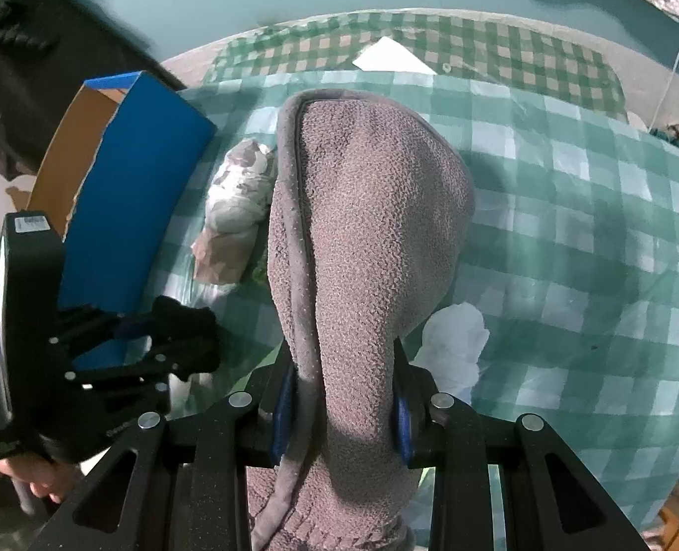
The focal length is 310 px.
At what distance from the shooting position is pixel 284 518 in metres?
0.086

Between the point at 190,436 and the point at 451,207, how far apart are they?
0.121 meters

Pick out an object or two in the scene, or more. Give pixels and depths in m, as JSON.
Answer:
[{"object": "white crumpled wad", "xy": [453, 337], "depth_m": 0.187}, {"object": "green checked tablecloth", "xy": [602, 223], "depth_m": 0.165}, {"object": "taupe fleece mitten", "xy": [359, 253], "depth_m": 0.097}]

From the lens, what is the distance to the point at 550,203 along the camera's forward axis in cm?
18.0

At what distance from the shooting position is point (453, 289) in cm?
19.6

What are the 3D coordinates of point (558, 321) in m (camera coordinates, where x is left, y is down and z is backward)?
(-0.151, 0.033, -0.171)

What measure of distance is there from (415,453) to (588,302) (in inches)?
7.42

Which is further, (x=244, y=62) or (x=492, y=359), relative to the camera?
(x=244, y=62)

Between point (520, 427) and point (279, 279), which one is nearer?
point (520, 427)

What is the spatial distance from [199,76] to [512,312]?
129.5 centimetres

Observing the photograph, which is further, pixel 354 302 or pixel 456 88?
pixel 456 88

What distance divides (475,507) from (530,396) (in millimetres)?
171

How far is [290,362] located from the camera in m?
0.098

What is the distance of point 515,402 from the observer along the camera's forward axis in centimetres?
17.3

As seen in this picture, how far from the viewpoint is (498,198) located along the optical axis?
19.3 centimetres

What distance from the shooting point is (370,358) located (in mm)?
90

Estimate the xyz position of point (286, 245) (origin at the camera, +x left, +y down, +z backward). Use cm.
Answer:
(1.8, -1.1, -10.5)

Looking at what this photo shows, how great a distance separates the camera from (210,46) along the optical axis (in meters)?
0.758
